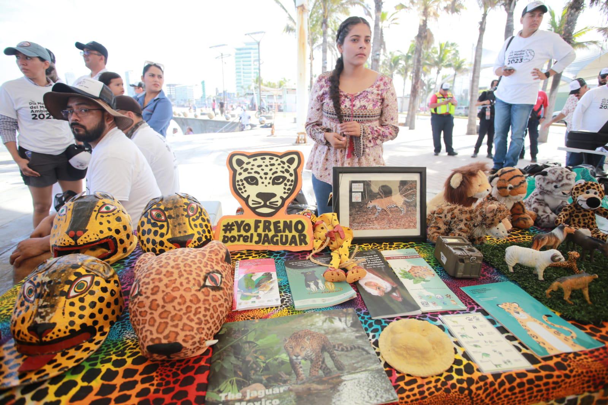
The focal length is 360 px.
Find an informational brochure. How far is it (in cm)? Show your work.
Position in the image: (530, 319)
Edge pixels: (461, 287), (602, 346)
Apparent span = √((602 − 461)² + (346 − 287)²) = 153 px
Physical span ≈ 30.7 cm
Depth = focal length × physical span / apparent span = 360 × 30.7 / 153 = 72.2 cm
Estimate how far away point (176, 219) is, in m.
0.844
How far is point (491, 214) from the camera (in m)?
1.044
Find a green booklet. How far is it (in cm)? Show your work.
Position in the image: (298, 363)
Edge pixels: (212, 361), (380, 363)
Apparent span = √((380 − 212)² + (363 − 361)²) = 168 px
Physical span ≈ 29.6 cm
Depth = focal length × physical span / apparent span = 360 × 29.6 / 168 = 63.4 cm
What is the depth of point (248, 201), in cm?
102.2
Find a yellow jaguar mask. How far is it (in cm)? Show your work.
Position in the image: (93, 228)
Edge pixels: (53, 225), (132, 231)
Apparent span = √((132 − 53)² + (231 − 225)²) = 79 px
Physical span ≈ 18.6 cm
Depth = focal length × physical span / apparent span = 360 × 18.6 / 79 = 84.8 cm
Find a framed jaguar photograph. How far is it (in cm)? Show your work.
Position in the image: (381, 202)
Edge pixels: (334, 190), (425, 213)
Apparent span = √((425 − 334)² + (213 − 190)²) = 94 px
Physical span ≈ 28.1 cm
Depth = focal length × physical span / apparent span = 360 × 28.1 / 94 = 107.6 cm
